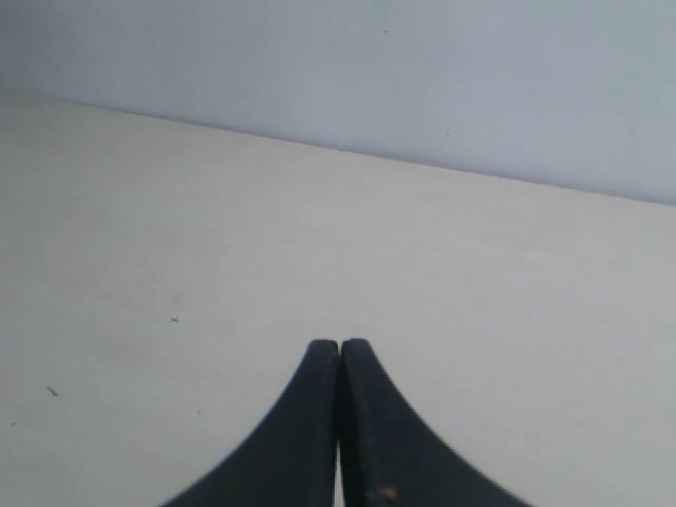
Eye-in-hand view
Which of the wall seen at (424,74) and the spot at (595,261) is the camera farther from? The wall seen at (424,74).
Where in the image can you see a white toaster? I can't see the white toaster here.
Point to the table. (475,276)
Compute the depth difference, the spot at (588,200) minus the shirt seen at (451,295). I don't see any shirt in this image.
